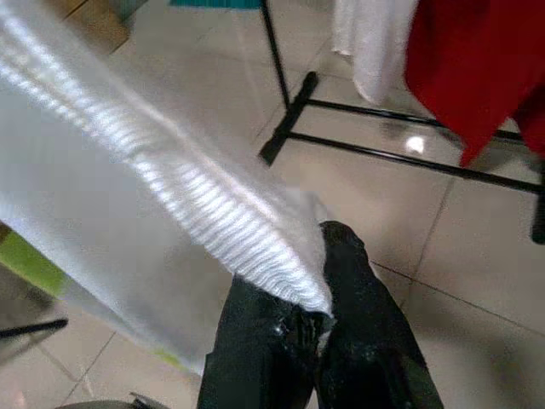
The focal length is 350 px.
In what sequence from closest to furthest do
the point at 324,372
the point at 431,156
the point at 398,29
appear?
the point at 324,372, the point at 398,29, the point at 431,156

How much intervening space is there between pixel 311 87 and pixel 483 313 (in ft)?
2.609

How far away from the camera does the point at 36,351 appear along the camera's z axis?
876 mm

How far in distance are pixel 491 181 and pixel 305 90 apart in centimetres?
59.5

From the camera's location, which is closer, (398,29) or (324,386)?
(324,386)

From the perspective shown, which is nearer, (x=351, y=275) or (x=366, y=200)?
(x=351, y=275)

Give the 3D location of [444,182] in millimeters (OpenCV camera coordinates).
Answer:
(417, -43, 835)

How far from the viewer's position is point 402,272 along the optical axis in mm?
744

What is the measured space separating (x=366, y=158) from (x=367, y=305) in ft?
2.925

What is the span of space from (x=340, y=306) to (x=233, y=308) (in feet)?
0.066

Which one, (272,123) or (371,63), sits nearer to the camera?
(371,63)

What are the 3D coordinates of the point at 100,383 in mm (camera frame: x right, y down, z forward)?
(-402, 421, 781)

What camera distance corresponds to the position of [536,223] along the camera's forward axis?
0.726 metres

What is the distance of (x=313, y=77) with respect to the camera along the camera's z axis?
1.125 m

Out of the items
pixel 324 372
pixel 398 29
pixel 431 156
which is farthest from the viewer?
pixel 431 156

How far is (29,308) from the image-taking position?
0.934m

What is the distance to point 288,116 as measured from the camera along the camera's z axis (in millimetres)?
1044

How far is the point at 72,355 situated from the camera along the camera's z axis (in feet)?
2.757

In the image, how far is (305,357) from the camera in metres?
0.060

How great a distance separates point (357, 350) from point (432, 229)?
0.803 m

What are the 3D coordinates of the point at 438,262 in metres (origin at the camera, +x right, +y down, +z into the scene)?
(0.358, 0.136, 0.739)

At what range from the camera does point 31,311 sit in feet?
3.046

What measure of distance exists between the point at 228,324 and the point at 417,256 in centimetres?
77.2
